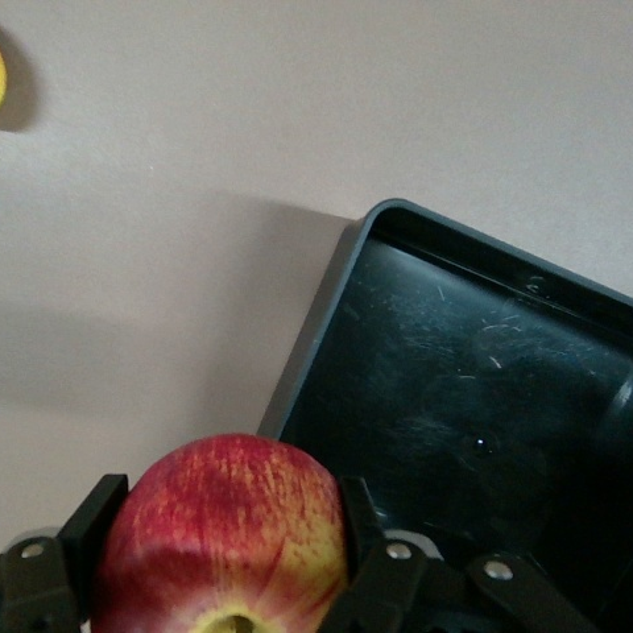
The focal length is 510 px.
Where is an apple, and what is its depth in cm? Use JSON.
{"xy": [223, 534], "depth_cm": 11.3}
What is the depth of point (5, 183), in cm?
32.5
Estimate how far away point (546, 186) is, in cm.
32.7
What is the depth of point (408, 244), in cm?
33.0
